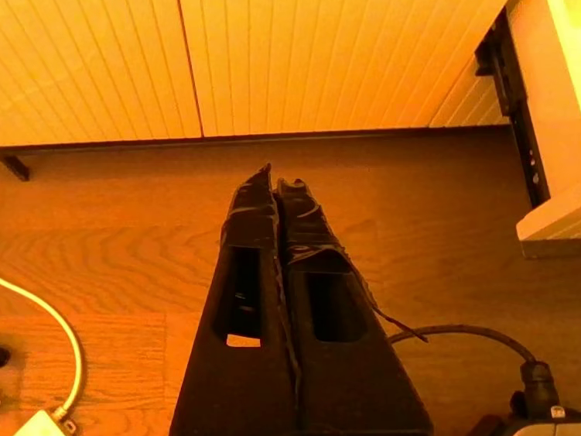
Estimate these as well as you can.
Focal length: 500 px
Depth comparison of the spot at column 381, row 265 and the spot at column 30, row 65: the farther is the spot at column 381, row 265.
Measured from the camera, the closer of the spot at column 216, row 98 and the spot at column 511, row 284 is the spot at column 216, row 98.
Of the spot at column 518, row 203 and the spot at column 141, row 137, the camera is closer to the spot at column 141, row 137.
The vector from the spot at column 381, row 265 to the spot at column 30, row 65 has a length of 58.0 centimetres.
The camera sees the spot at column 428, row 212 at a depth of 86.0 centimetres.
